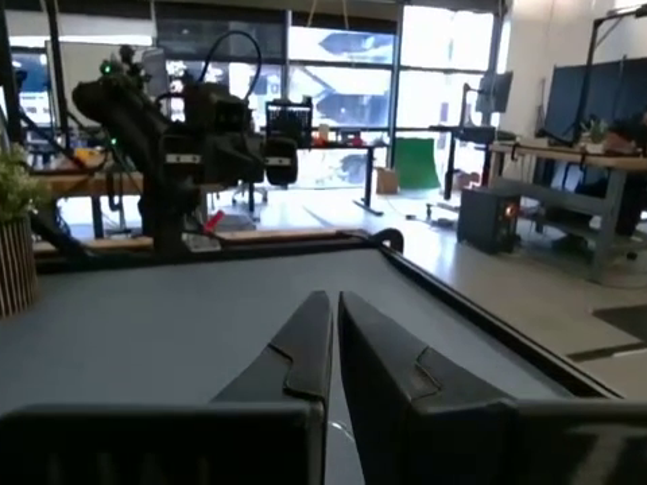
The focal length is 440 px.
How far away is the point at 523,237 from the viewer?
12.114 ft

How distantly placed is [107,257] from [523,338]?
584 millimetres

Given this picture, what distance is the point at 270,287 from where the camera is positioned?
0.62 meters

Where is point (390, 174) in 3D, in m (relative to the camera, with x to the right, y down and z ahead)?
(0.728, -0.749, 4.918)

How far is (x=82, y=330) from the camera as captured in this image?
0.48m

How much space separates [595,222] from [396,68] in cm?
256.1

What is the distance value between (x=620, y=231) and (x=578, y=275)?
394mm

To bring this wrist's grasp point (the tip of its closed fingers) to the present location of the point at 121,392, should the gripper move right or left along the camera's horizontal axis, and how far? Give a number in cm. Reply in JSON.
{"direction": "left", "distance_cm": 18.3}

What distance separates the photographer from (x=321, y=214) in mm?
4060

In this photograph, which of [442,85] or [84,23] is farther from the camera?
[442,85]

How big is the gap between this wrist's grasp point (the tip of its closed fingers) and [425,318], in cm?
45.5

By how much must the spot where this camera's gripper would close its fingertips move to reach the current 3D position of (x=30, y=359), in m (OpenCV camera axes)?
(-0.297, 0.098, 0.312)

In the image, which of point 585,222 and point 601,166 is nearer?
point 601,166

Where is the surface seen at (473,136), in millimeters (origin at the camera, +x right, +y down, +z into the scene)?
(1280, -904, 3838)

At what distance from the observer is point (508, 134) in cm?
354.9

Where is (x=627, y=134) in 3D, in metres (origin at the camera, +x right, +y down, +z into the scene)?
(1.822, -0.651, 2.723)

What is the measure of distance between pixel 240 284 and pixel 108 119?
0.35 metres

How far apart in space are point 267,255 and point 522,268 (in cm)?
269.4

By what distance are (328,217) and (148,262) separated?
3360 mm

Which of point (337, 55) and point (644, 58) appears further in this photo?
point (337, 55)

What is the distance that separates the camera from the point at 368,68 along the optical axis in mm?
4662

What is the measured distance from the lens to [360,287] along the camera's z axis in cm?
62.9

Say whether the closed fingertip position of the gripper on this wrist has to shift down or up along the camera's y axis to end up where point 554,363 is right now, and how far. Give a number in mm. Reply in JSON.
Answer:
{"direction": "down", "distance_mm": 96}

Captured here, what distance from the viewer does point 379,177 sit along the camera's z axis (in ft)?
16.28

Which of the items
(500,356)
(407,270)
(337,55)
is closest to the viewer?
(500,356)

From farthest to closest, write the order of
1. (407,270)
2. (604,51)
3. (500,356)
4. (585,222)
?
1. (604,51)
2. (585,222)
3. (407,270)
4. (500,356)

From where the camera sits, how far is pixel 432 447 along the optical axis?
0.179ft
